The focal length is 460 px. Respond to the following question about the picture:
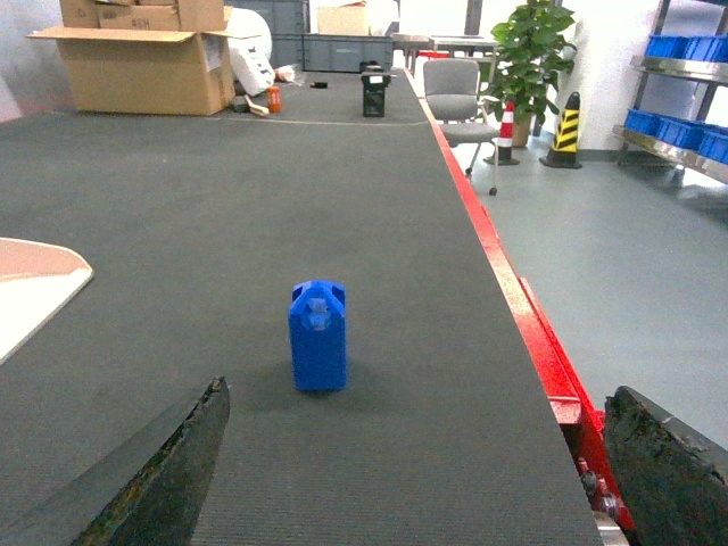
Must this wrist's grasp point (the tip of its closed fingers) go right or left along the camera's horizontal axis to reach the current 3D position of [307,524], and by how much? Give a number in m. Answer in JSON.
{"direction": "left", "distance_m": 0.050}

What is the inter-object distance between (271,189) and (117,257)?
0.344m

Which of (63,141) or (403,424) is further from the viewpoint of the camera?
(63,141)

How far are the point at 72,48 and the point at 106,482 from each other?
1.781 metres

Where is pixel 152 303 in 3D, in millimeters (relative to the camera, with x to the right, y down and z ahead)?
(-249, 23, 526)

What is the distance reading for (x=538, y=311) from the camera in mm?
540

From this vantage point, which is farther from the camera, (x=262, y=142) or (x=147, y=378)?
(x=262, y=142)

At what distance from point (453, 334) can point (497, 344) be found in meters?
0.046

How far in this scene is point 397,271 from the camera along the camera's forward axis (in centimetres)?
61.0

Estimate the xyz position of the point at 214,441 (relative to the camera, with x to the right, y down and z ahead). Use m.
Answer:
(-0.032, 0.033, 0.093)

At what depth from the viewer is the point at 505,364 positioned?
443 mm

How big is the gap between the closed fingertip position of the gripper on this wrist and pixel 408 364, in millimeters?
346

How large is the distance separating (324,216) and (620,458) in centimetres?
71.2

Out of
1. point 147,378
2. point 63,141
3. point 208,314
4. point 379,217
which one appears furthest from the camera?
point 63,141

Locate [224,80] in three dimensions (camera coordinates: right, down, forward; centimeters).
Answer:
(-51.6, -72.5, 162.4)

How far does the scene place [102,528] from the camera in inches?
2.39

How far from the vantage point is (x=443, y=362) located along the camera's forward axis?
1.457 ft

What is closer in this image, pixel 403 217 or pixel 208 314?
pixel 208 314

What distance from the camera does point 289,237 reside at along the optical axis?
2.305 ft

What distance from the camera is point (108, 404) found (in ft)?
1.272

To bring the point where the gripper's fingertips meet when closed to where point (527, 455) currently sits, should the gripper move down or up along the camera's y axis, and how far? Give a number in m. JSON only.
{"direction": "down", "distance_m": 0.111}

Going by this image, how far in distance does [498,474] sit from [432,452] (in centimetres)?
5.1

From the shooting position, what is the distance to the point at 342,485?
0.327 meters

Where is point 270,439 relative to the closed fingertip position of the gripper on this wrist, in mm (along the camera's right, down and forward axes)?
(-87, 100, 258)

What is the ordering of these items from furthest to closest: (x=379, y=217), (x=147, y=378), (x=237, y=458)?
(x=379, y=217) > (x=147, y=378) > (x=237, y=458)

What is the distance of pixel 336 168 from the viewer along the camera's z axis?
1021mm
